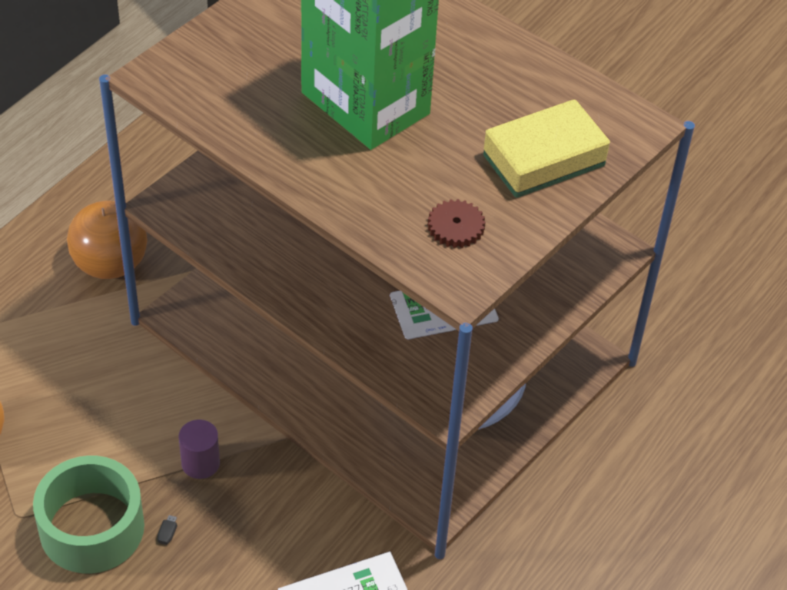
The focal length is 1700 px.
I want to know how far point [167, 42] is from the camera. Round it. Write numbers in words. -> One hundred forty-seven centimetres.
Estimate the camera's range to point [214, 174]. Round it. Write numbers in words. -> One hundred sixty centimetres.
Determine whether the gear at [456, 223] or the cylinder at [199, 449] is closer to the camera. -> The gear.
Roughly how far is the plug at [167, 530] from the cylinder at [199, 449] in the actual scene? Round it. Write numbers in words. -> Eight centimetres.
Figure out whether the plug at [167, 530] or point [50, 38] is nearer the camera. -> The plug at [167, 530].
